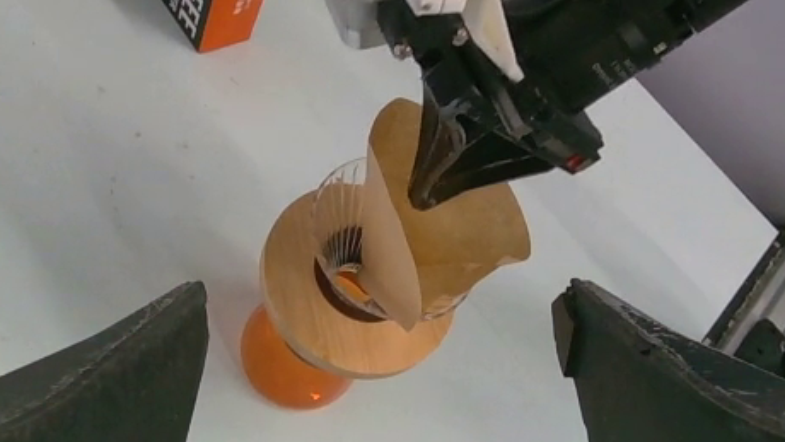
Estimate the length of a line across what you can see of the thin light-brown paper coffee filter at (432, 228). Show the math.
Actual size ~ 9.8 cm
Edge pixels: (372, 128), (469, 290)
Size in the image = sqrt((469 - 372)**2 + (290 - 128)**2) = 189 px
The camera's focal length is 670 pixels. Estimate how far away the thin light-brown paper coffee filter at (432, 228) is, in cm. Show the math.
Distance from the camera = focal length * actual size / size in the image = 670 * 9.8 / 189 = 34.7 cm
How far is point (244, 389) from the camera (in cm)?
47.3
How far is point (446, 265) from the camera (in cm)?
36.0
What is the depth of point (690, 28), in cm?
25.2
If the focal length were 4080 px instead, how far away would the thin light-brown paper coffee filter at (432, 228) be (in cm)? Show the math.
Distance from the camera = focal length * actual size / size in the image = 4080 * 9.8 / 189 = 211.6 cm
